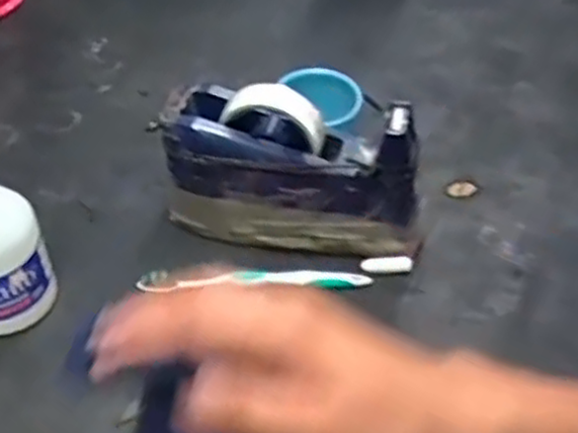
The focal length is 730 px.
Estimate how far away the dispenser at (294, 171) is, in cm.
58.6
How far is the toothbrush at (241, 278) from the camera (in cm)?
57.8
